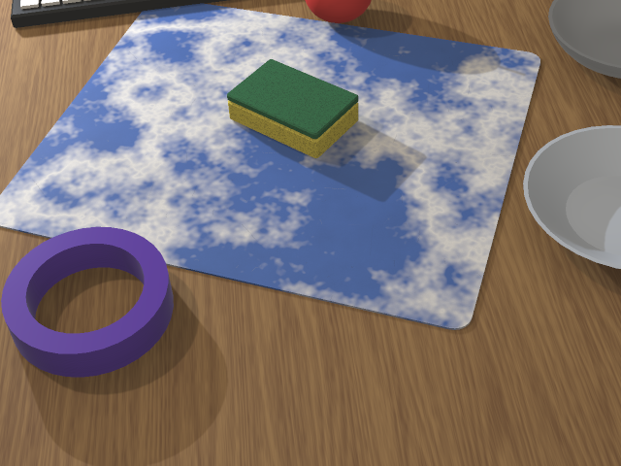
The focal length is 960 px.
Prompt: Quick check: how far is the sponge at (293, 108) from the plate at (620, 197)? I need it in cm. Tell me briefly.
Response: Close to 24.6 centimetres.

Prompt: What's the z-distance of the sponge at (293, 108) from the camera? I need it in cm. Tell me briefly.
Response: About 73.0 centimetres.

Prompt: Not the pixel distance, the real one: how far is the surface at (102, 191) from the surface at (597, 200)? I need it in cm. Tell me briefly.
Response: Approximately 35.8 centimetres.

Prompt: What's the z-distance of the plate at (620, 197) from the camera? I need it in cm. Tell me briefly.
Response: Depth: 68.4 centimetres.

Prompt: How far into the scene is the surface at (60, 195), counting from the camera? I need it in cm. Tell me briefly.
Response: Around 71.1 centimetres.

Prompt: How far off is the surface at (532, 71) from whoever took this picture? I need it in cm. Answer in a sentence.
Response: It's 79.2 centimetres away.

